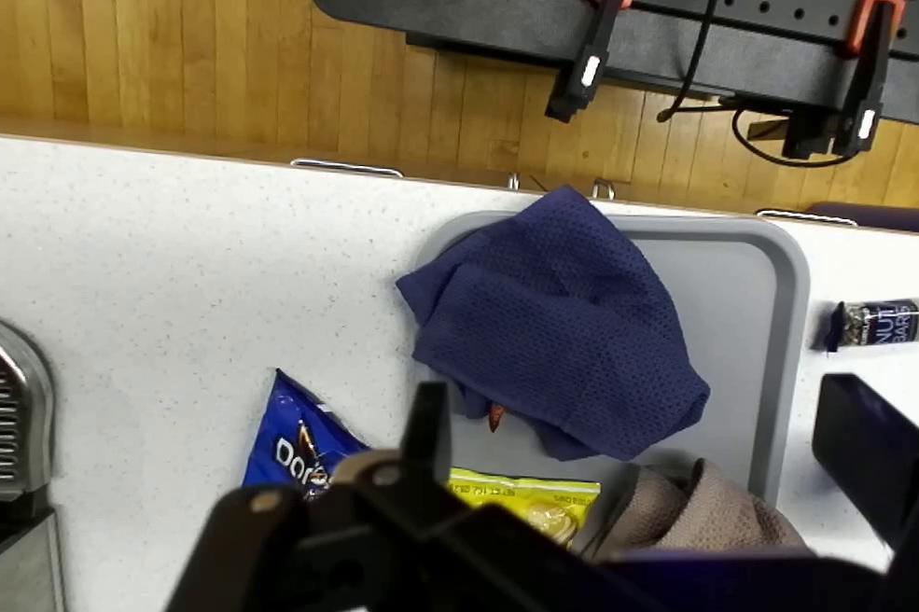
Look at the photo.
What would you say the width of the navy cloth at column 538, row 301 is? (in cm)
17 cm
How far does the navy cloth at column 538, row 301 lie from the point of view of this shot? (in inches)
19 in
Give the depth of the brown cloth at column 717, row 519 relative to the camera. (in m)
0.51 m
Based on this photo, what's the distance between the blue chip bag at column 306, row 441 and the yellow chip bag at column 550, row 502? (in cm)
20 cm
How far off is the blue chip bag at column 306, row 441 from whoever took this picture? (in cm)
51 cm
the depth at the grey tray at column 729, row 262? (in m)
0.53 m
